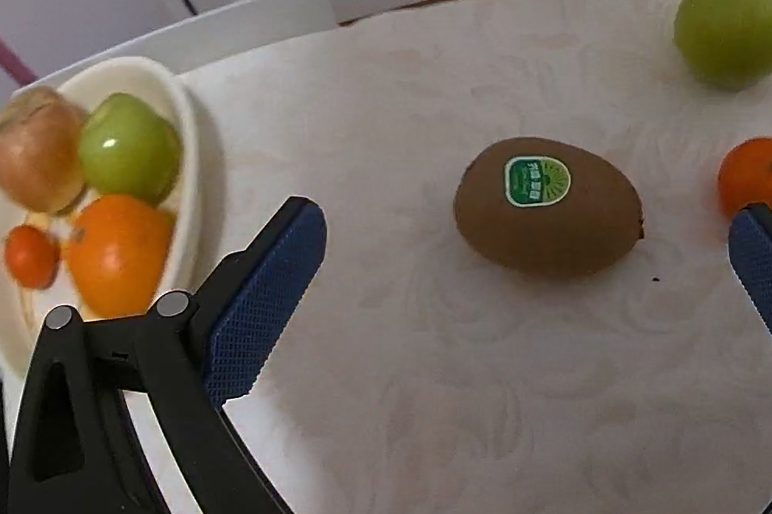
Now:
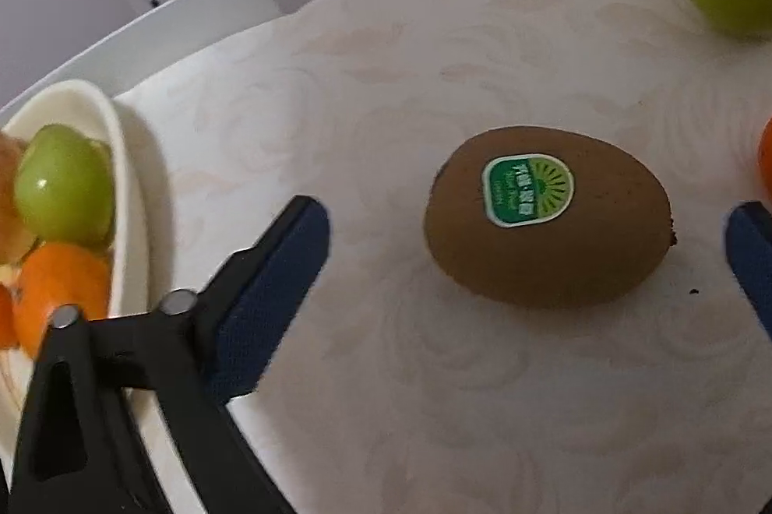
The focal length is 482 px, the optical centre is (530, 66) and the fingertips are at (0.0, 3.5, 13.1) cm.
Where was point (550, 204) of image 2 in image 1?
[552, 193]
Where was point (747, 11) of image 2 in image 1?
[722, 65]
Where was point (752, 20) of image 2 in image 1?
[725, 73]
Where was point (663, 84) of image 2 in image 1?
[648, 117]
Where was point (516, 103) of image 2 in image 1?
[530, 121]
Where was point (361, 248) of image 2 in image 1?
[397, 221]
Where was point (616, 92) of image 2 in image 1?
[610, 120]
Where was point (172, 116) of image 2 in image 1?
[229, 100]
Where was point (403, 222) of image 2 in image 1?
[430, 207]
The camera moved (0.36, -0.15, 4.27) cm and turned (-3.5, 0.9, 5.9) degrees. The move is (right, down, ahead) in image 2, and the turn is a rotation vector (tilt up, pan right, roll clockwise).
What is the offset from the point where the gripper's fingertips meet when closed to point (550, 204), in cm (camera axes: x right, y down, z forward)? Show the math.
Match in image 1: (552, 193)
Lens distortion: small
Without the rotation = (552, 193) rotated by (3.5, -0.9, -5.9) degrees = (555, 159)
Disparity in y = 159 - 204 = -45 px
Pixels from centre = 159 - 66 = 93 px
Depth = (focal length * move down - pixels from centre * move ahead) / disparity = (482 * (-0.15) - 93 * 4.27) / (-45) = (-72.3 - 397.11) / (-45) = -469.41 / (-45) = 10.4 cm
Right of the camera = (x - centre x) * depth / focal length = (550 - 530) * 10.4 / 482 = 0.4 cm
Down from the camera = (y - centre y) * depth / focal length = (204 - 66) * 10.4 / 482 = 3.0 cm
From the fingertips = (right, down, depth) - fingertips = (0.4, 3.0, 10.4) - (0.0, 3.5, 13.1) = (0.4, -0.5, -2.7) cm
Would closing now pinch that exact spot? maybe
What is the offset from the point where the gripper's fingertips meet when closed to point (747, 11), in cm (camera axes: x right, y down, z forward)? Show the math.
Match in image 1: (722, 65)
Lens distortion: too large to triangulate
Depth by eye ~ 14.8 cm
Right of the camera ~ 7.2 cm
Down from the camera ~ -1.8 cm
From the fingertips = (right, down, depth) - fingertips = (7.2, -1.8, 14.8) - (0.0, 3.5, 13.1) = (7.2, -5.3, 1.7) cm
Would closing now pinch that exact spot? no
